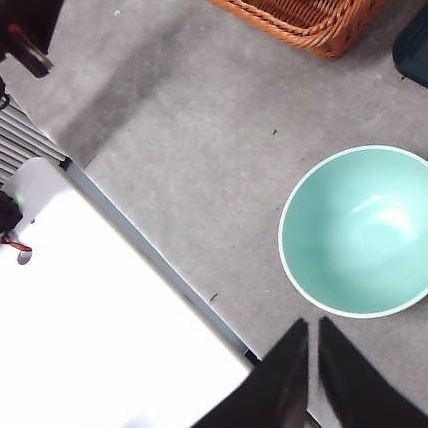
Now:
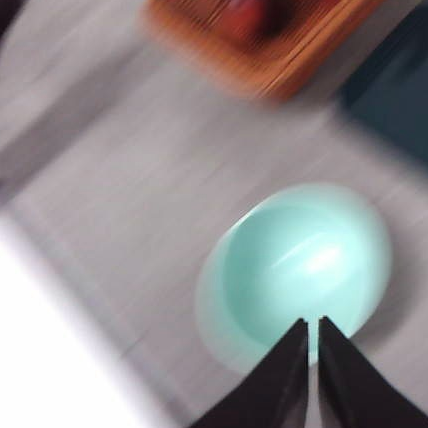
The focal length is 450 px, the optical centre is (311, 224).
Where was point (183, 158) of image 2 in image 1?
[243, 119]
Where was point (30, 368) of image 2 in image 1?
[112, 327]
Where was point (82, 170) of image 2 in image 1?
[147, 137]
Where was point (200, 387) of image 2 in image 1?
[271, 345]
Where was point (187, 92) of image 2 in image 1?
[243, 51]
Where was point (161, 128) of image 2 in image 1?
[220, 90]
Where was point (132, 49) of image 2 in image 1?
[187, 11]
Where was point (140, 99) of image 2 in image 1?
[198, 62]
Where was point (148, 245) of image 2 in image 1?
[214, 208]
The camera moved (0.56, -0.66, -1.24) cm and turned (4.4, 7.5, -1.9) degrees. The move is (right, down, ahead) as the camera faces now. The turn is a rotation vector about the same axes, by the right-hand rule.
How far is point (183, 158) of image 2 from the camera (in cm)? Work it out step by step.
In image 1: (243, 119)
Lens distortion: small
Without the rotation = (243, 119) rotated by (-4.4, -7.5, 1.9) degrees = (186, 149)
Disparity in y = 149 - 158 = -9 px, too small to triangulate
Estimated depth: about 44.2 cm
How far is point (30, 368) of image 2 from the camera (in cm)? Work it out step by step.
In image 1: (112, 327)
Lens distortion: small
Without the rotation = (112, 327) rotated by (-4.4, -7.5, 1.9) degrees = (27, 365)
Disparity in x = 27 - 30 = -3 px, too small to triangulate
Estimated depth: about 37.5 cm
